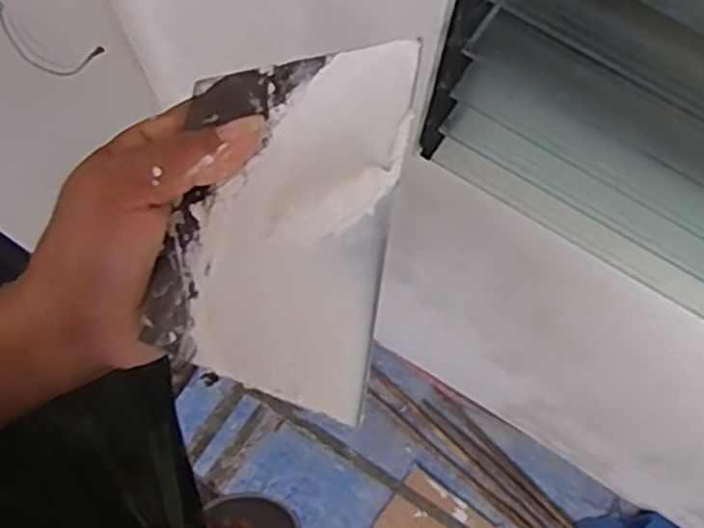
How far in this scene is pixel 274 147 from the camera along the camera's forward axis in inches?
11.73

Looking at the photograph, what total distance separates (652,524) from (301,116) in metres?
2.69

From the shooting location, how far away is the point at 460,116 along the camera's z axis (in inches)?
37.15

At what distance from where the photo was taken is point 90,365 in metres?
0.31

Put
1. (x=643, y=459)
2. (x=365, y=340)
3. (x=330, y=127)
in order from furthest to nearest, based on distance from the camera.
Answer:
1. (x=643, y=459)
2. (x=330, y=127)
3. (x=365, y=340)

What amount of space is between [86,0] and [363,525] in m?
2.10

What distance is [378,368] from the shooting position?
2.77 metres

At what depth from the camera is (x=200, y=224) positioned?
29.9 cm

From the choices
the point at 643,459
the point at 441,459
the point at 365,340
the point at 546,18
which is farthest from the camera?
the point at 441,459

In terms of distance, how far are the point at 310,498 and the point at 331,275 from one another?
2.53m

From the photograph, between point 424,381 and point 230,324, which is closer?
point 230,324

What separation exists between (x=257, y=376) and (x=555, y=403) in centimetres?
207.5

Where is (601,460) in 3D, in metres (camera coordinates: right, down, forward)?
(0.804, 0.633, 2.391)

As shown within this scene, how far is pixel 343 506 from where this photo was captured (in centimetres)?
264.0

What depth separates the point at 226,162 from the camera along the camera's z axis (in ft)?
0.95

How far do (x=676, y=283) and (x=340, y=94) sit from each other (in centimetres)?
82.3

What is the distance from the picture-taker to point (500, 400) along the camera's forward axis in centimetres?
253.9

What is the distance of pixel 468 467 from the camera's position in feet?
8.91

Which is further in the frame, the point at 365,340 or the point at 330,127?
the point at 330,127

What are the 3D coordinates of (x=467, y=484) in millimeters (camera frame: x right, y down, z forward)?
(417, 797, 2681)

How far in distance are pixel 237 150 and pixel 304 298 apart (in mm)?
65

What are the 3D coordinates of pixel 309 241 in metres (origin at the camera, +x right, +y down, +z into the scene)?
(-0.016, -0.008, 0.278)

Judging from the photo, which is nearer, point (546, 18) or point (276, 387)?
point (276, 387)
